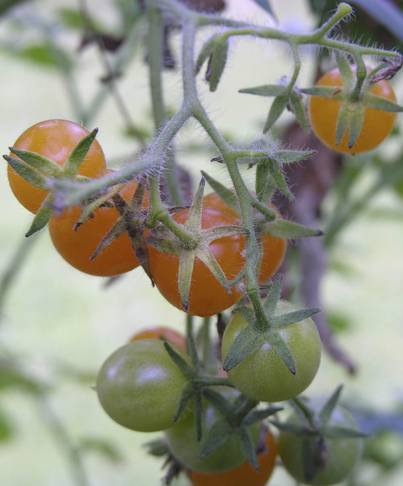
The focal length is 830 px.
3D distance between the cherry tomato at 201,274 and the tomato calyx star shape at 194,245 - 7 mm.
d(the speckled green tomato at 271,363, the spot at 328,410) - 58 mm.
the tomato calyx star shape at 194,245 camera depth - 196 mm.
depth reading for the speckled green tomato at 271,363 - 196 mm.
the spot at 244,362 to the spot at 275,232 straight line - 39 mm.
